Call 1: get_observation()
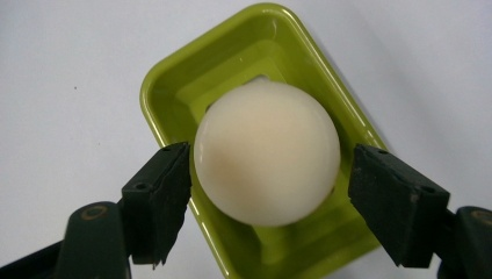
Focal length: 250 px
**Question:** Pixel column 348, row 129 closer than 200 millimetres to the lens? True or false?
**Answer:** True.

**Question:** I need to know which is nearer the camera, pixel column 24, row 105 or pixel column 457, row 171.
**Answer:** Pixel column 457, row 171.

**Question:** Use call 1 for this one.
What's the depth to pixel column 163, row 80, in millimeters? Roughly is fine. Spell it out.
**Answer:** One hundred thirty-three millimetres.

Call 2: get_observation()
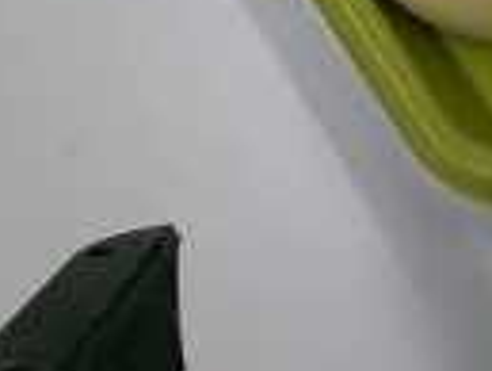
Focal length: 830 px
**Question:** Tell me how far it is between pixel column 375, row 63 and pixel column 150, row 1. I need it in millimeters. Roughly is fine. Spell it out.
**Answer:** Seventy-six millimetres.

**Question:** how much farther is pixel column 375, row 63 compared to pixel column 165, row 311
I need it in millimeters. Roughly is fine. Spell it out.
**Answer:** Fifty-two millimetres.

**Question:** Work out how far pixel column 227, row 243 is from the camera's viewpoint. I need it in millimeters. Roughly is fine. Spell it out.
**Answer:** One hundred seventy-nine millimetres.

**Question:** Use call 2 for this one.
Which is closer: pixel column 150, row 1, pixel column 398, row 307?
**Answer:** Pixel column 398, row 307.

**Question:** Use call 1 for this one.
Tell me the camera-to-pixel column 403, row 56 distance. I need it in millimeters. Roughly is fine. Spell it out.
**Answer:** One hundred forty-seven millimetres.

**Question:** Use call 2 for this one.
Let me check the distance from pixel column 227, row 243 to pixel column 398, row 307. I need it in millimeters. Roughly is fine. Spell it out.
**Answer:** Forty millimetres.

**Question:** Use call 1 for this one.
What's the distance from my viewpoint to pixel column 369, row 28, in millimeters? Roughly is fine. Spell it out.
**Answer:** One hundred fifty-two millimetres.

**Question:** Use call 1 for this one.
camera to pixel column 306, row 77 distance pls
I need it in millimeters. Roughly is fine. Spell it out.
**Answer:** One hundred thirty-four millimetres.

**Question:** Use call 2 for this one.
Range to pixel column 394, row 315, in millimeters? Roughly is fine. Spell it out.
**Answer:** One hundred sixty-three millimetres.

